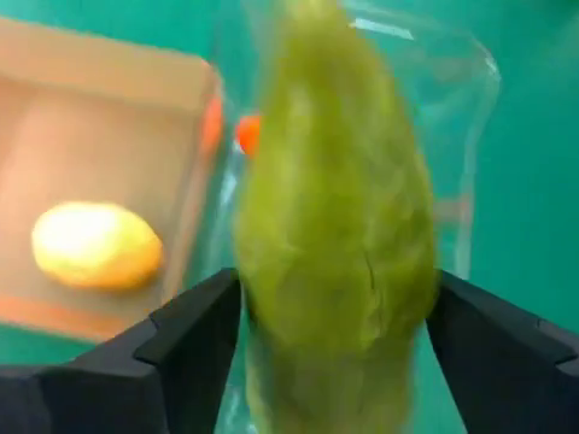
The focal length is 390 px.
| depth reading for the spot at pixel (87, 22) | 13 inches |
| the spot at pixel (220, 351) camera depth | 3 inches |
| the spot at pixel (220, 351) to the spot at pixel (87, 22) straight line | 14 inches |
